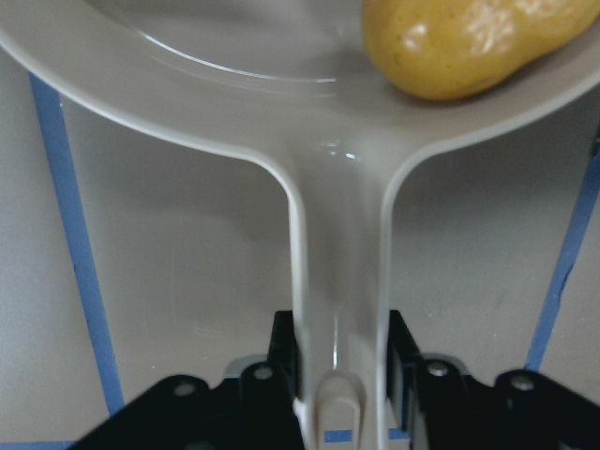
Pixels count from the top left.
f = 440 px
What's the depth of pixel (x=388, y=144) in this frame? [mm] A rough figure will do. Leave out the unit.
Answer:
149
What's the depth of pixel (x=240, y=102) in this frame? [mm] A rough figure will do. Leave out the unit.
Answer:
175
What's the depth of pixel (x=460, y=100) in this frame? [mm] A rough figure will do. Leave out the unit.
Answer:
159
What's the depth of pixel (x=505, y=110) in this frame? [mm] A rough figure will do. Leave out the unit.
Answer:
140
